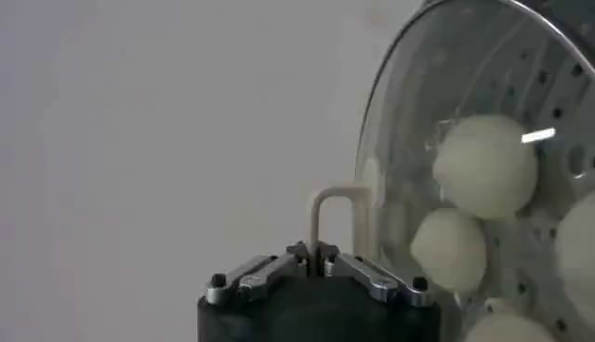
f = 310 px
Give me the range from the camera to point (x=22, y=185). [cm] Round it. about 50 cm
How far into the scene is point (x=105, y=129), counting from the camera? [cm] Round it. about 52 cm
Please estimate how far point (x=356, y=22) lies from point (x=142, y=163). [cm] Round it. about 45 cm
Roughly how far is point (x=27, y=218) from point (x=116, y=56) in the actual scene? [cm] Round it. about 31 cm
